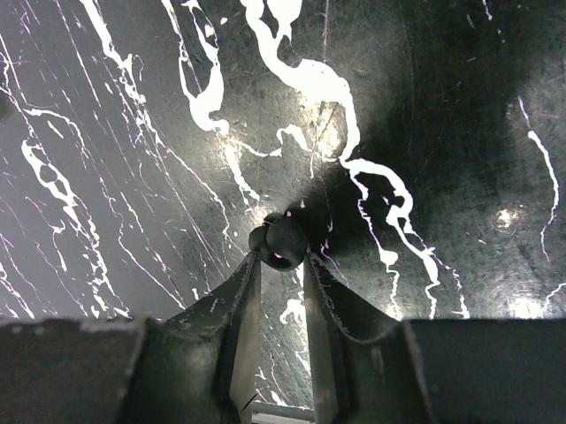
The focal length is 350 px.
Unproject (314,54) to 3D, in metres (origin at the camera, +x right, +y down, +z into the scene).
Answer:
(0.009, -0.052, 0.111)

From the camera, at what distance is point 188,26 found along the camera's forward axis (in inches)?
4.86

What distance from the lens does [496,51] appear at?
92 mm

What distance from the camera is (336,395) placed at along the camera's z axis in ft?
0.212

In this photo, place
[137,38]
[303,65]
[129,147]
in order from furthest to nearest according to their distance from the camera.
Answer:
[129,147] > [137,38] > [303,65]

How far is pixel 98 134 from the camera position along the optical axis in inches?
6.62

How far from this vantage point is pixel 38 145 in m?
0.192

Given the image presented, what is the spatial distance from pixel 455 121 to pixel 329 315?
7.0 centimetres

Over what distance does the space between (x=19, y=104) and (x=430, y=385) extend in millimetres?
228

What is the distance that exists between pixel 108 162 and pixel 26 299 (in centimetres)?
21.7

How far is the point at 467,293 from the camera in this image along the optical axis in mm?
129

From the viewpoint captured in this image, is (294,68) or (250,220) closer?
(294,68)

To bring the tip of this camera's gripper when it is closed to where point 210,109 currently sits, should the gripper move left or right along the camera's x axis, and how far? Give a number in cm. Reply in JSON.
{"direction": "left", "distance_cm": 2.8}

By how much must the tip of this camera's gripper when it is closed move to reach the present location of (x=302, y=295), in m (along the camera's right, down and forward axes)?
(0.010, 0.018, 0.015)

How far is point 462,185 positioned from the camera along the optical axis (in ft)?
0.367

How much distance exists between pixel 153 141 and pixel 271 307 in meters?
0.099

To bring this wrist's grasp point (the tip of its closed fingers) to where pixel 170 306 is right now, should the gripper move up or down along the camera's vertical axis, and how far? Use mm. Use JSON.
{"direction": "down", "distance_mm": 37}

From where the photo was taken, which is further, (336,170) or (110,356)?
(336,170)

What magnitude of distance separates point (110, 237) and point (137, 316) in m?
0.066

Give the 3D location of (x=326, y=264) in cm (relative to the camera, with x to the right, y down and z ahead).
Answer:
(1.7, 2.1, 14.9)

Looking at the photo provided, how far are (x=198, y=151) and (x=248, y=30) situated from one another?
0.177 ft

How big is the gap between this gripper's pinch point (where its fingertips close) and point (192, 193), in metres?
0.053

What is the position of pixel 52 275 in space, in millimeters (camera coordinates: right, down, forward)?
(-178, 45, 261)

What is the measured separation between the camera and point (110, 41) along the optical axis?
140 millimetres

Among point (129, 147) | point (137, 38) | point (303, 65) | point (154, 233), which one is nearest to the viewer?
point (303, 65)

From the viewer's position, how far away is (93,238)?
214 mm

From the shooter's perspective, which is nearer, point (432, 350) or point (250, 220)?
point (432, 350)
